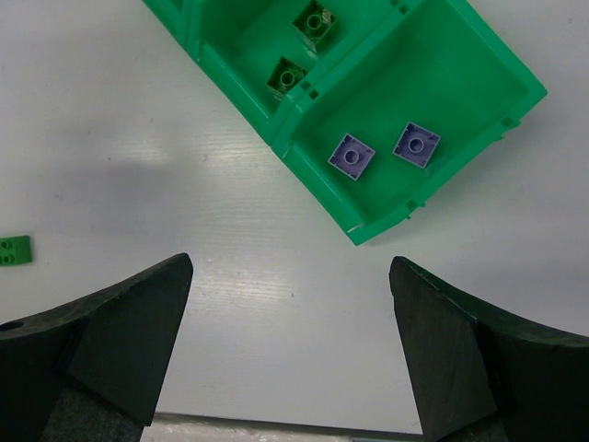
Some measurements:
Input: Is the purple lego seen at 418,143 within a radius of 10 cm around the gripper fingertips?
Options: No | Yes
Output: No
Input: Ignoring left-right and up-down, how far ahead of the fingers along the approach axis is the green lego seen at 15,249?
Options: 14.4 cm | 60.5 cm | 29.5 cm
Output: 14.4 cm
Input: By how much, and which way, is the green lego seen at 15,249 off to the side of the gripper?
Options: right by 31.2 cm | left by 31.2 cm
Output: left by 31.2 cm
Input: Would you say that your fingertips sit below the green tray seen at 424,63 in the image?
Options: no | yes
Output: yes
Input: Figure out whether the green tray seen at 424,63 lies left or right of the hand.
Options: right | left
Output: right
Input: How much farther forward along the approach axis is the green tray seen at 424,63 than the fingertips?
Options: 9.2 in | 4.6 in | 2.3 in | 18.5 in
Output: 9.2 in
